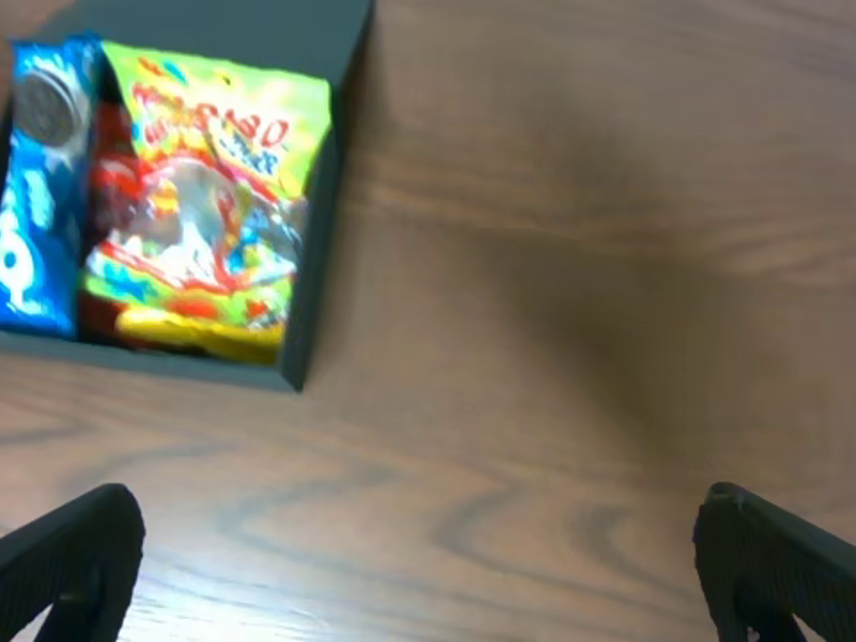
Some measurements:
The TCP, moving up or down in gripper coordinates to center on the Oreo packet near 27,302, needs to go 5.0cm down.
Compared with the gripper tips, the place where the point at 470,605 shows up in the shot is lower.
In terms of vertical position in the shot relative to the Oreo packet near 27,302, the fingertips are further down.
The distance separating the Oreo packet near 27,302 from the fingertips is 30.5cm.
